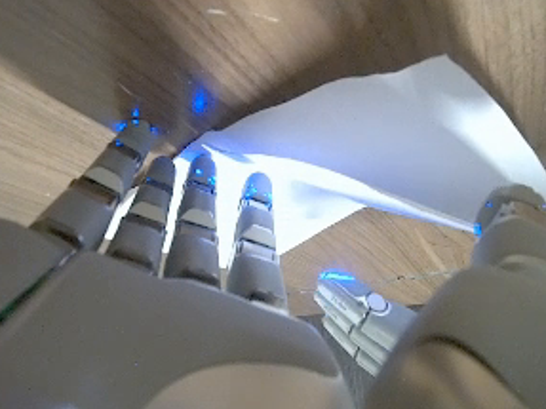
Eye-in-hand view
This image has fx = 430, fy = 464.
What depth would a depth sensor at the camera report for point column 6, row 40? Answer: 12.9 cm.
Which is more close to camera, point column 168, row 63 or point column 166, row 385? Answer: Point column 166, row 385.
How far does the camera sit from point column 339, row 18? Answer: 13.3 cm.
Work out how far point column 31, row 305 is from the camera's viewpoint. Answer: 6.4 cm.
